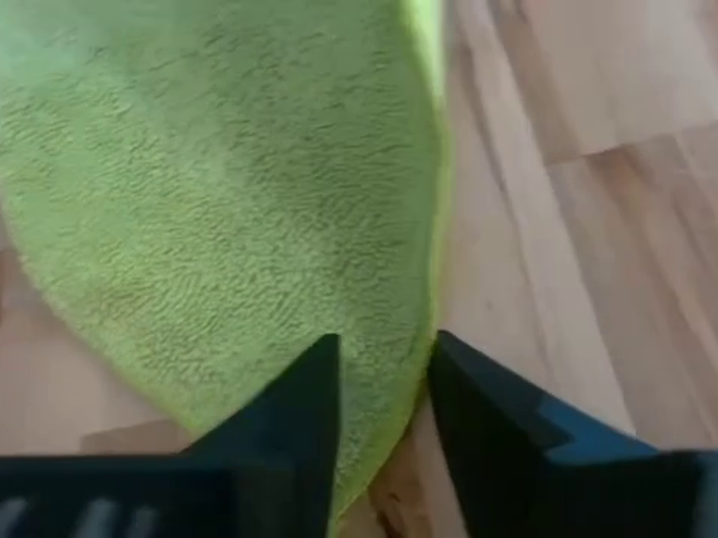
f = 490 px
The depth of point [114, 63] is 15.6 centimetres.
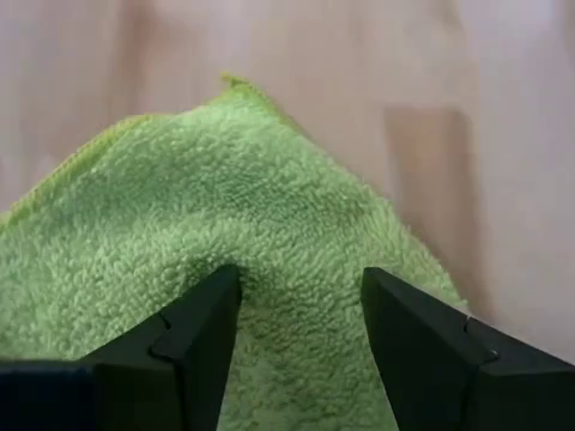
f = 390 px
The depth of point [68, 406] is 3.4 centimetres.
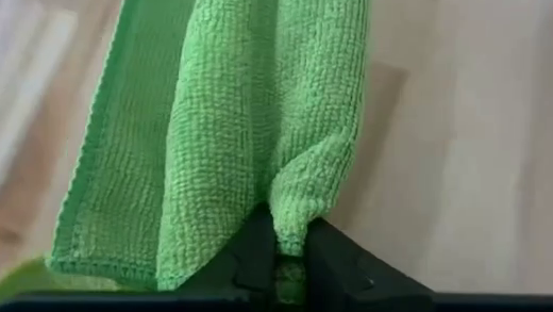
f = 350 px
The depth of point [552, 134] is 13.3 centimetres.
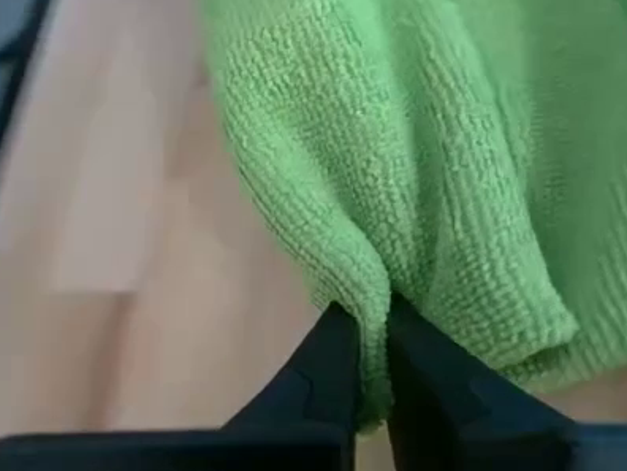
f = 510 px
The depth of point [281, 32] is 12.1 centimetres.
